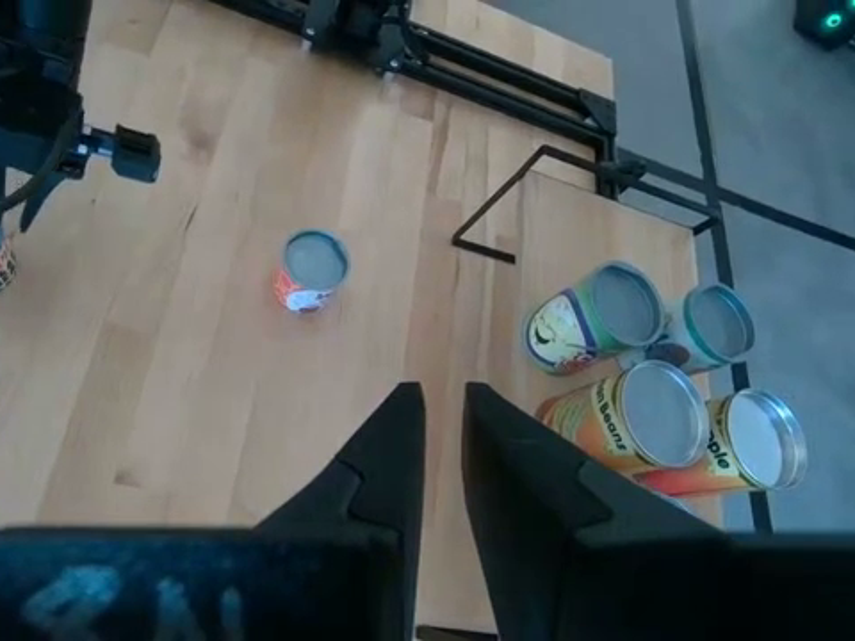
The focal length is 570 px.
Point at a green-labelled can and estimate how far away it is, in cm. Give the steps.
Pixel: (599, 319)
Opposite edges: (524, 341), (656, 293)
Span in the image = √((656 − 524)² + (341 − 293)²) = 140 px
Real span ≈ 10.3 cm
Depth = focal length × real span ÷ span in the image = 570 × 10.3 ÷ 140 = 41.9 cm
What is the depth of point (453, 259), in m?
0.657
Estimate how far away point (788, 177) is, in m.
2.651
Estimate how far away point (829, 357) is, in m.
2.206
